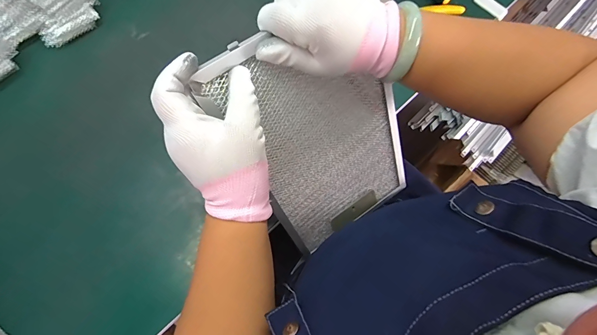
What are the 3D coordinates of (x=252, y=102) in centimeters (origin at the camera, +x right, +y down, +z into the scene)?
(-3.8, -5.3, 25.9)

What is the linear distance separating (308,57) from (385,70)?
0.078 meters

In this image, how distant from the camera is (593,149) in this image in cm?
21.9

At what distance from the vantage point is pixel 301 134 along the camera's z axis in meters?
0.358

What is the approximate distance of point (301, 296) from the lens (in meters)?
0.275

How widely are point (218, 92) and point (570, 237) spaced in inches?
10.75

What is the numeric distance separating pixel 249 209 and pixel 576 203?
0.787 feet

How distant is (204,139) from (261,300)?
0.480 feet

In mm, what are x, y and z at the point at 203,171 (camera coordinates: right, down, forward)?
(-75, 3, 247)

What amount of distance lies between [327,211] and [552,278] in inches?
11.81

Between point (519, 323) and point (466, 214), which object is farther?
point (466, 214)

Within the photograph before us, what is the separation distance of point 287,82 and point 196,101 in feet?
0.310

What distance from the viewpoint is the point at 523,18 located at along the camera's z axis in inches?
28.31

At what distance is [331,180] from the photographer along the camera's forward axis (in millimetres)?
432

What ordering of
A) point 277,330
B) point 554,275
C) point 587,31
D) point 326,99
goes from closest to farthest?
point 554,275, point 277,330, point 326,99, point 587,31

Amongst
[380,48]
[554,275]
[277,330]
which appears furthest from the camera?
[380,48]

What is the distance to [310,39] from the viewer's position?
25.4 cm

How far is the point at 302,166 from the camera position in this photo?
1.271 ft

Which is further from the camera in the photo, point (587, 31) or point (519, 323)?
point (587, 31)

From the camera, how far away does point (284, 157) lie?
14.21 inches

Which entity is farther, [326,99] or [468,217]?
[326,99]

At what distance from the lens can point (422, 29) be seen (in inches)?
11.06

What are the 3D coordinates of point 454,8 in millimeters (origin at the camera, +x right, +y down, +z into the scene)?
(256, -261, 516)
